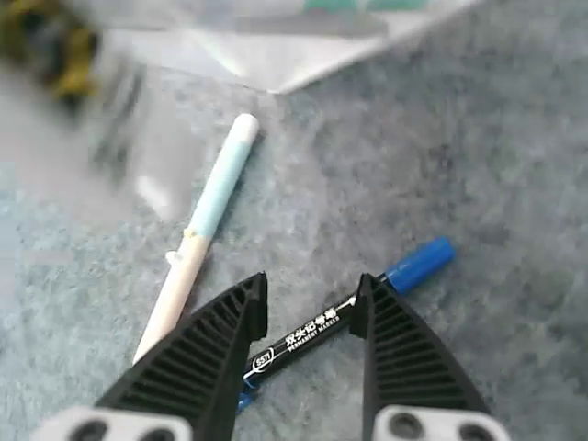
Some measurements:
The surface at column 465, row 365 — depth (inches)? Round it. 6 inches
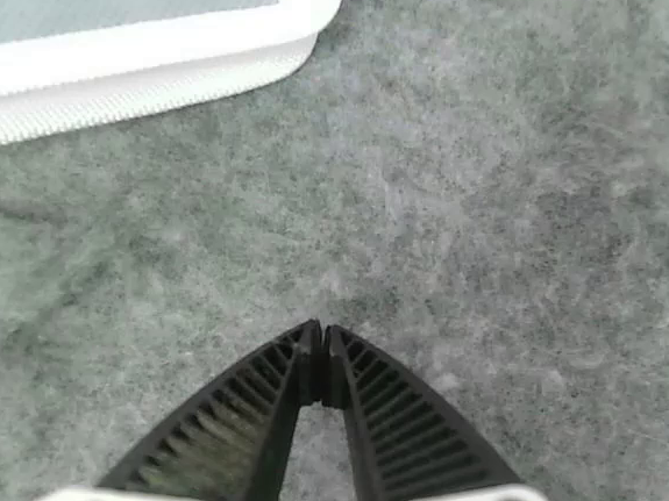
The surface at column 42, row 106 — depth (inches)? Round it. 5 inches
